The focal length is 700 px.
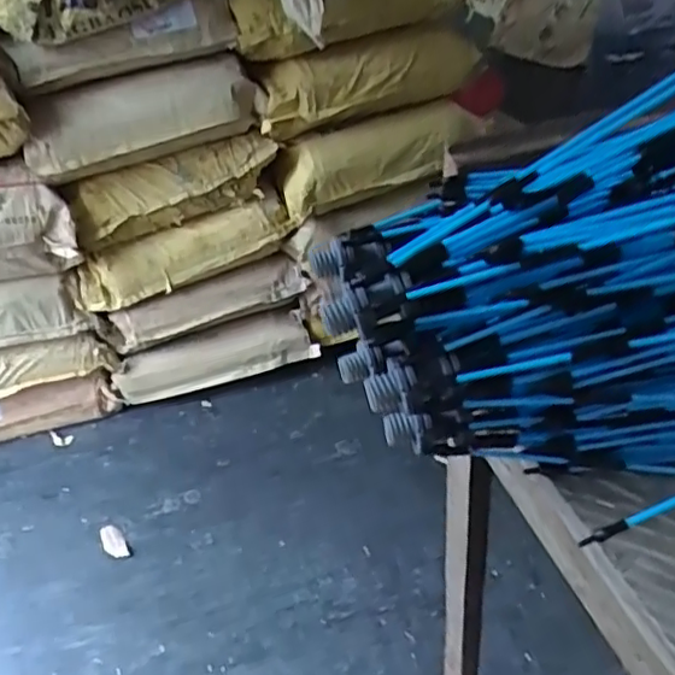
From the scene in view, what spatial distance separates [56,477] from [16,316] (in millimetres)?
321

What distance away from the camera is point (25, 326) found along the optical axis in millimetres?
1265

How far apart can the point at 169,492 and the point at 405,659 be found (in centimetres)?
52.0

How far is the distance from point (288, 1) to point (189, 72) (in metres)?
0.236

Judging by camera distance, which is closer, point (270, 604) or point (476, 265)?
point (476, 265)

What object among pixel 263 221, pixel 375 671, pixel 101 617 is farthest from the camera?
pixel 263 221

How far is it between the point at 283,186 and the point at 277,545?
664 mm

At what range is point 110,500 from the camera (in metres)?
1.285

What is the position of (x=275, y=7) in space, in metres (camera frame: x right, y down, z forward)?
(-0.106, -0.560, 1.192)

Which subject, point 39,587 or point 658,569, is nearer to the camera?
point 658,569

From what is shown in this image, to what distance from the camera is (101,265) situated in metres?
1.297

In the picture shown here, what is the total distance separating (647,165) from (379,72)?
105.0 cm

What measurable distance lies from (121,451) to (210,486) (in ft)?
0.746

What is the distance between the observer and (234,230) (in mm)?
1360

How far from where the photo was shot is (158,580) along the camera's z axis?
115.3cm

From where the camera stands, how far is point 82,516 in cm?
127.0

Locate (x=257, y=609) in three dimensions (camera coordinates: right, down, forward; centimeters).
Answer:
(-12.4, 42.2, 108.8)

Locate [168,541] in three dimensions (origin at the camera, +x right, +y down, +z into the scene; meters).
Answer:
(-0.291, 0.351, 1.204)

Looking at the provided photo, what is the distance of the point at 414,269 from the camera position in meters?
0.270

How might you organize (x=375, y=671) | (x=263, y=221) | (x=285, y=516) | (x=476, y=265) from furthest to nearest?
(x=263, y=221), (x=285, y=516), (x=375, y=671), (x=476, y=265)

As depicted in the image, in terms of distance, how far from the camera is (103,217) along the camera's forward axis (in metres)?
1.258

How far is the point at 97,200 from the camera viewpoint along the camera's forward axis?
4.071 feet

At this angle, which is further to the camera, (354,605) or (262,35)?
(262,35)
